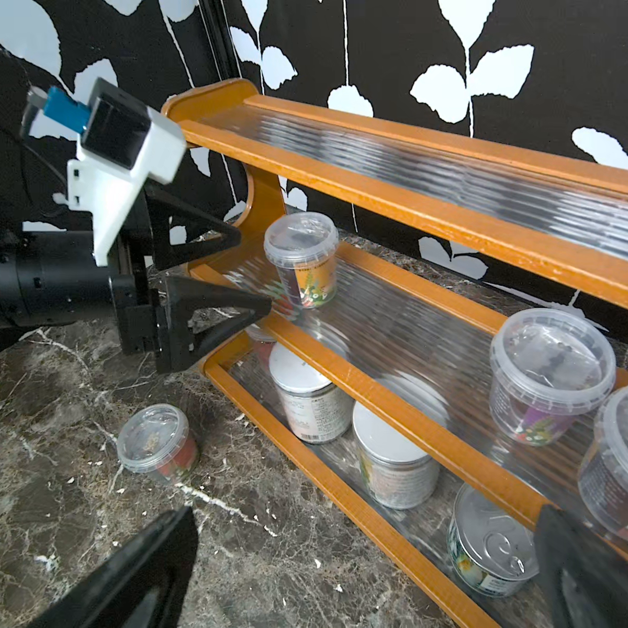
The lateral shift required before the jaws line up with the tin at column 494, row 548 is 103 millimetres right.
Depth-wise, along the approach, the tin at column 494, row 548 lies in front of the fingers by 110 millimetres.
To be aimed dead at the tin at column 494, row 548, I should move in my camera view down.
